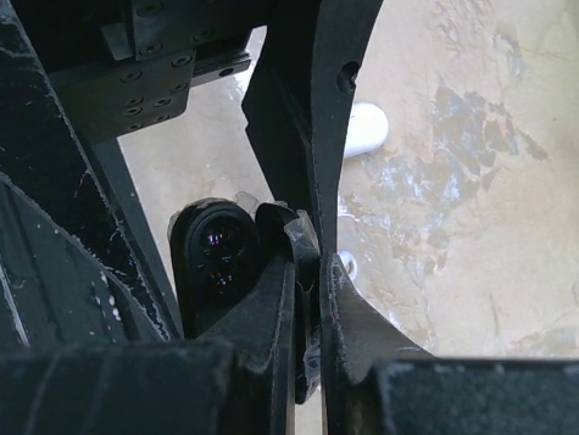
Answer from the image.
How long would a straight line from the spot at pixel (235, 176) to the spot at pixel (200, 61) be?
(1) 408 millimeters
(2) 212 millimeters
(2) 212 millimeters

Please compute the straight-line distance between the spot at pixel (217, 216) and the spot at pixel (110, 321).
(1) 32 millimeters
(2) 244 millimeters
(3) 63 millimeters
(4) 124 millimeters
(2) 244 millimeters

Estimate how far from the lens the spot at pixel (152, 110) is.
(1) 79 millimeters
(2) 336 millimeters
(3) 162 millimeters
(3) 162 millimeters

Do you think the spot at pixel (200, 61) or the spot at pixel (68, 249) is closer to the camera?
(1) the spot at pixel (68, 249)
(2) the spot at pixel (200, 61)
(2) the spot at pixel (200, 61)

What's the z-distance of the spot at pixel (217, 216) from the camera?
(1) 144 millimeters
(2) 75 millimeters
(1) 144 millimeters

